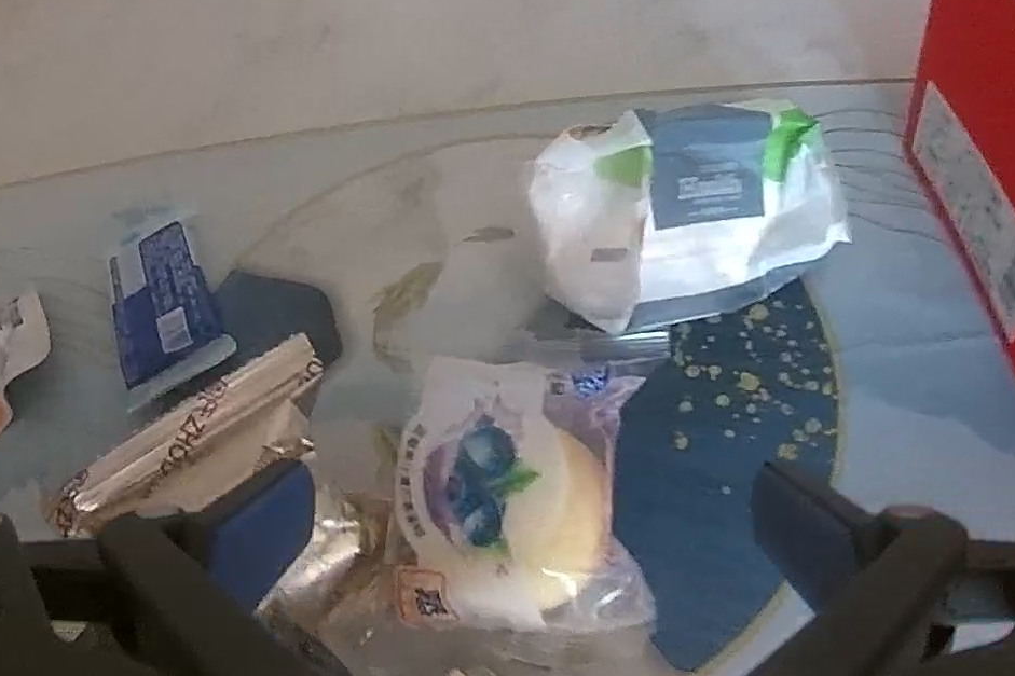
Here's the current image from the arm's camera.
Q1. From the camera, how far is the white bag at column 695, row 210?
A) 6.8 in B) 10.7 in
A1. B)

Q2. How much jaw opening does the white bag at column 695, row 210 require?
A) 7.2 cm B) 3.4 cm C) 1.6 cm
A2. A)

